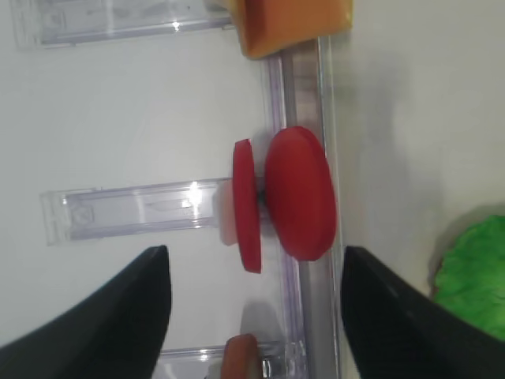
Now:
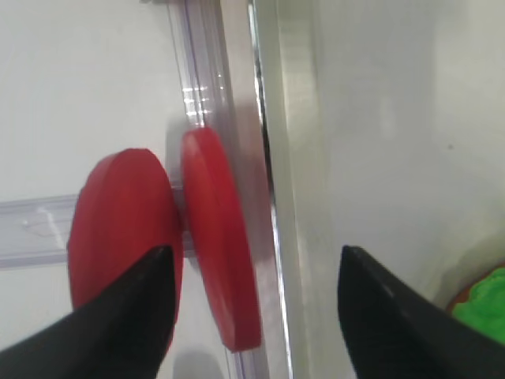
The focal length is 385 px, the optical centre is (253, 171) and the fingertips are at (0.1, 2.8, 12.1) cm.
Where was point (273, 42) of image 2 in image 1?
[328, 93]
